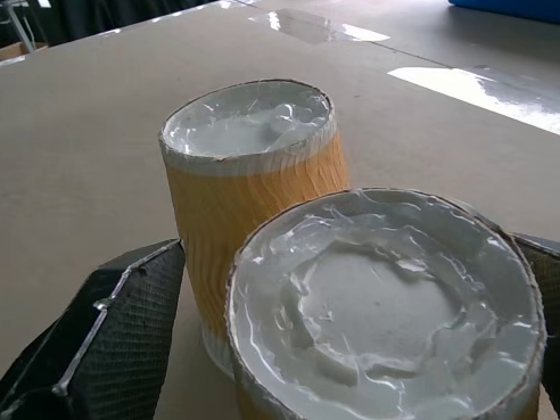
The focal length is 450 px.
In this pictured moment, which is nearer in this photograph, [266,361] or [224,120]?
[266,361]

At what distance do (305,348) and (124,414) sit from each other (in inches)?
1.17

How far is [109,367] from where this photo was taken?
0.067m

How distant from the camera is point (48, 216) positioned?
0.266 metres

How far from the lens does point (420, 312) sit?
70 mm

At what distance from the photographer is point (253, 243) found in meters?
0.081

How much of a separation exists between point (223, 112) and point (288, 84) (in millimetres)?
22

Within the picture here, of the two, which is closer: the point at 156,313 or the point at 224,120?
the point at 156,313

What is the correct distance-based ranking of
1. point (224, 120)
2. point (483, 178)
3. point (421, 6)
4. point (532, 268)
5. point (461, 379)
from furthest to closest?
point (421, 6)
point (483, 178)
point (224, 120)
point (532, 268)
point (461, 379)

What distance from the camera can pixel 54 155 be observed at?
33.5cm

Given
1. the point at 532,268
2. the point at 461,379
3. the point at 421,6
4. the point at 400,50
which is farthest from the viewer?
the point at 421,6

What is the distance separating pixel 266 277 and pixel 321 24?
1.616 feet

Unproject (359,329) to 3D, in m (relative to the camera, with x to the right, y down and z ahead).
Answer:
(0.012, 0.019, 0.070)

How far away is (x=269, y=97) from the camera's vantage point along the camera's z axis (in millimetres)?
143

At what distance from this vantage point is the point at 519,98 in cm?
28.9

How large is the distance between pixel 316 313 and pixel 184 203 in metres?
0.067

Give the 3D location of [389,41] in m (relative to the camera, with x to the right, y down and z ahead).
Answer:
(0.105, -0.161, 0.423)

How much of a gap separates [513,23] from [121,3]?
0.749 m

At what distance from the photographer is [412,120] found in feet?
0.945

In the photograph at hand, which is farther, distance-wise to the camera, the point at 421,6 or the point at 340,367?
the point at 421,6

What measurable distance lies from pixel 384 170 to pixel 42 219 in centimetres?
19.6

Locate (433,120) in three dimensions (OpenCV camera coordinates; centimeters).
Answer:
(9.9, -5.8, 28.4)

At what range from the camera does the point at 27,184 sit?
0.997 ft
